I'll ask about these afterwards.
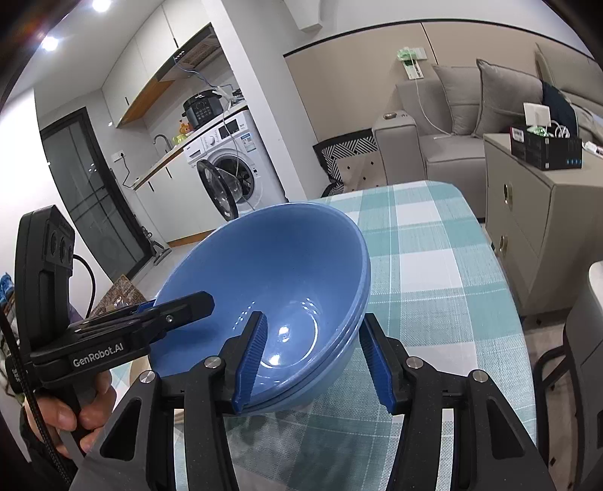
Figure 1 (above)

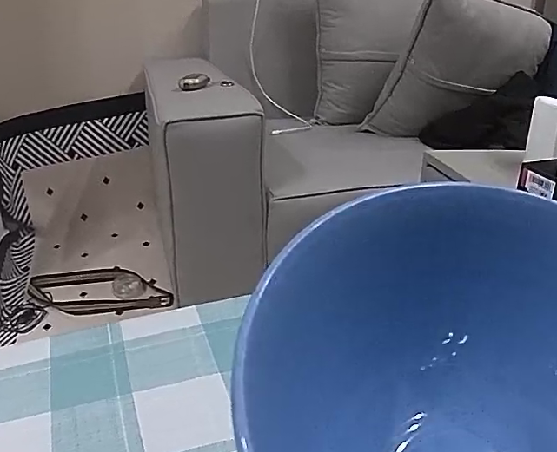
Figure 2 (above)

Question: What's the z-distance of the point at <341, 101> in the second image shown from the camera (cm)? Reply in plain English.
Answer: Roughly 145.6 cm from the viewpoint.

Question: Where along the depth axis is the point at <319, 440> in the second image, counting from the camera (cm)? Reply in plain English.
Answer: Roughly 13.9 cm from the viewpoint.

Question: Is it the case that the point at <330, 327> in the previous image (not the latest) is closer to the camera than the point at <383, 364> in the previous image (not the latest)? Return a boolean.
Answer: false

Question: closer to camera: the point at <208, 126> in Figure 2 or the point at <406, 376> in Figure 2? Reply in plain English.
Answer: The point at <406, 376> in Figure 2 sits closer.

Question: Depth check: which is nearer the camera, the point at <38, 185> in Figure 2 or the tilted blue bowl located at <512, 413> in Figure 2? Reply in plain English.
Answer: It looks like the tilted blue bowl located at <512, 413> in Figure 2 is nearer.

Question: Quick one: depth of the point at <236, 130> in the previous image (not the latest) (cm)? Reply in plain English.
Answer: It's about 116.2 cm away.

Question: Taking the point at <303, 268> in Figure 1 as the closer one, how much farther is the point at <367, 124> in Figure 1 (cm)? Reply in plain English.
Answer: My estimate is 122.7 cm.

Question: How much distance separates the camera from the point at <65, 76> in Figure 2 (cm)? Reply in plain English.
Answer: I'd say 152.4 cm.

